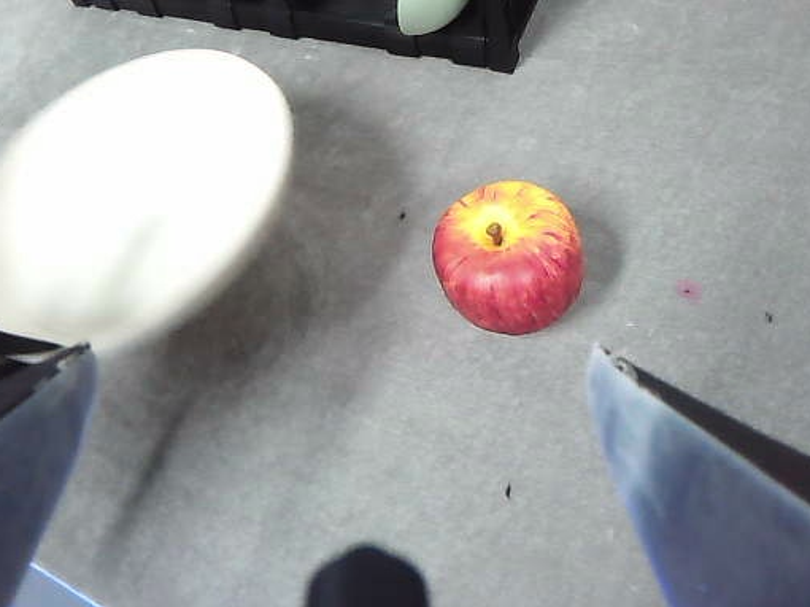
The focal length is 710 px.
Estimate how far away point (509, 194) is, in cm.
34.0
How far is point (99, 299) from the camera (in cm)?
38.8
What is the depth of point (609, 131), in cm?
41.3
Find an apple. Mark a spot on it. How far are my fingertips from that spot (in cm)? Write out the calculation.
Where the fingertips would meet: at (358, 363), depth ≈ 13.4 cm
Apple: at (507, 251), depth ≈ 32.5 cm
Forward = object depth - fingertip depth = 32.5 - 13.4 = 19.1 cm
Right of the fingertips ≈ 6.8 cm
Down from the fingertips ≈ -1.4 cm
Total distance = √(forward² + right² + down²) = √(19.1² + 6.8² + (-1.4)²) = 20.3 cm
